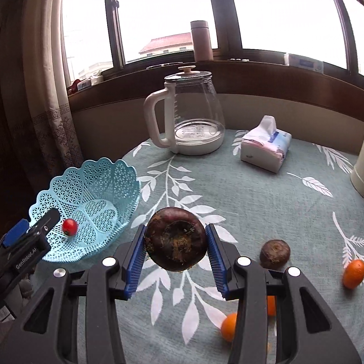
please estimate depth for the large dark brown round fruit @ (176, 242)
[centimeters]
Its depth is about 10.0cm.

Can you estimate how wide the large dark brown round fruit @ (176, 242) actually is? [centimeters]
4.1cm, roughly.

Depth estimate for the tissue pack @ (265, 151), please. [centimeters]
30.7cm, roughly.

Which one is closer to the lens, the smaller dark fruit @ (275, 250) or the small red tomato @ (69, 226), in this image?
the smaller dark fruit

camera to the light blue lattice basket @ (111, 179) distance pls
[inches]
12.2in, roughly.

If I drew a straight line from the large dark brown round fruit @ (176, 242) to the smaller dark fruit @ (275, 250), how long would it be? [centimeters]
Around 14.6cm, point to point.

